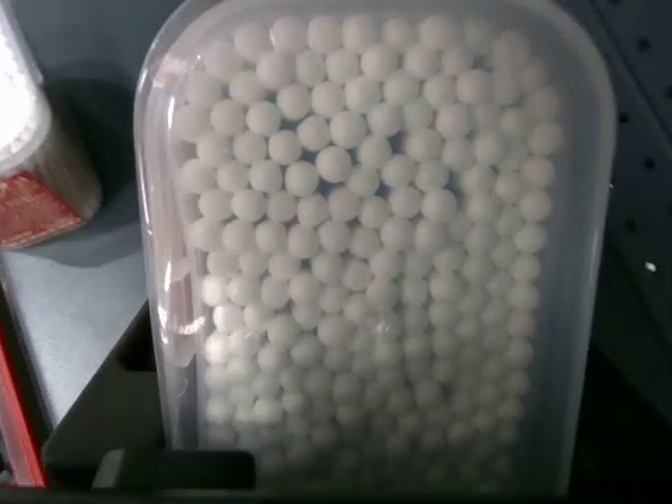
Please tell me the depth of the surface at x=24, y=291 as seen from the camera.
0.195m
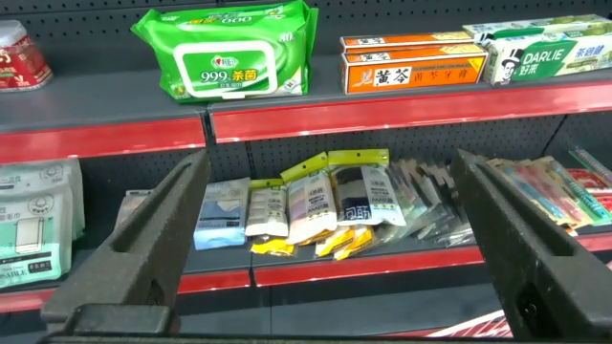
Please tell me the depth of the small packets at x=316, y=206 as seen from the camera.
0.736m
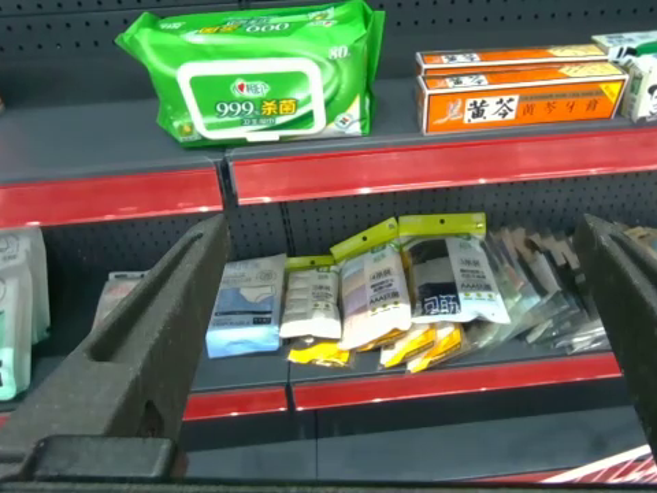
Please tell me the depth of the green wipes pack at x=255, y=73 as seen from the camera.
0.368m
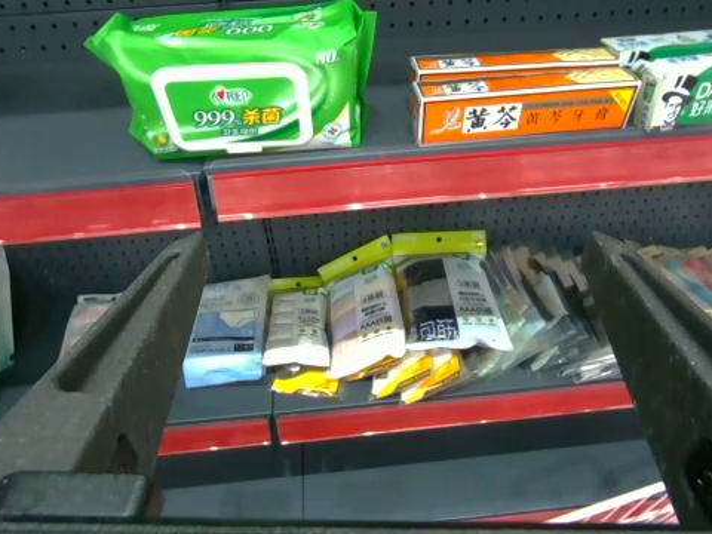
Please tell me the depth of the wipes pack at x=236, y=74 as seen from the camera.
0.360m
